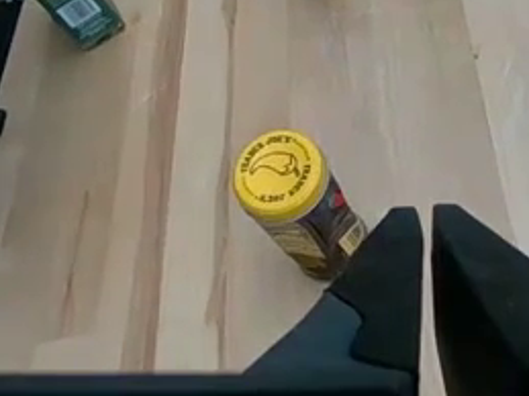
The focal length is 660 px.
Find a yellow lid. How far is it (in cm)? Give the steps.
Position in the image: (280, 176)
Edges: (235, 176), (325, 176)
Size in pixels = 325 − 235 = 90 px
Physical size ≈ 4.8 cm
Depth = focal length × physical size ÷ size in pixels = 660 × 4.8 ÷ 90 = 35.2 cm
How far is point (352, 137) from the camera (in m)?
0.467
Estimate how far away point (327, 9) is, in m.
0.539
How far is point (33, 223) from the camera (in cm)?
50.0
